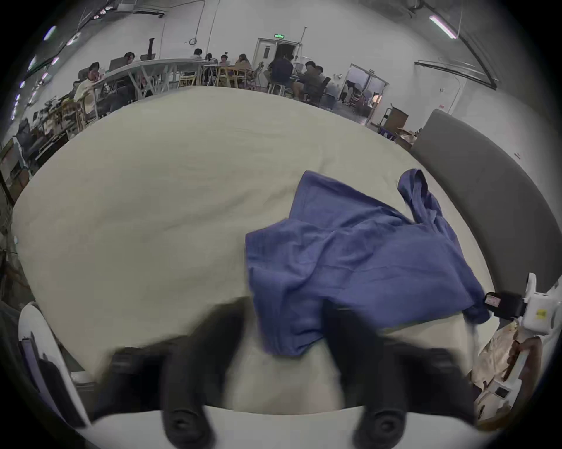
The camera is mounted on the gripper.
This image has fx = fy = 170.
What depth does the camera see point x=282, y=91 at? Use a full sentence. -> From the viewpoint of this photo, point x=282, y=91 is 309.0 centimeters away.
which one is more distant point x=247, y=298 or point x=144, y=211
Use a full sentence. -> Comparing point x=247, y=298 with point x=144, y=211, the object at greater depth is point x=144, y=211.
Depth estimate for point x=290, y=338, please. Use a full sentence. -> Seen from the camera, point x=290, y=338 lies at a depth of 13.8 centimeters.
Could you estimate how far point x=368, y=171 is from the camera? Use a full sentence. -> Relative to the camera, point x=368, y=171 sits at a depth of 42.8 centimeters.
